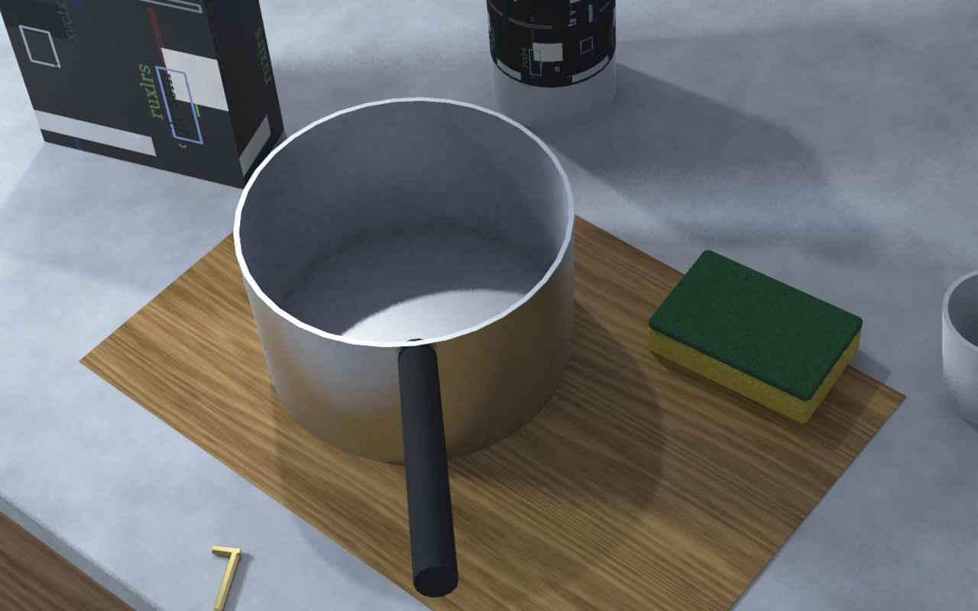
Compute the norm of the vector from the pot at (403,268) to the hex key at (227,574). roughly 9.8 inches
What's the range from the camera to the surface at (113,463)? Its depth is about 43.1 inches.
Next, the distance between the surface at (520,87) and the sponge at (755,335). Around 10.4 inches, point to point.
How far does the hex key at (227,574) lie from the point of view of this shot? About 40.7 inches from the camera.
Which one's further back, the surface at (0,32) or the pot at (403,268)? The surface at (0,32) is deeper.
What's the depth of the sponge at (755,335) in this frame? 43.1 inches or so.
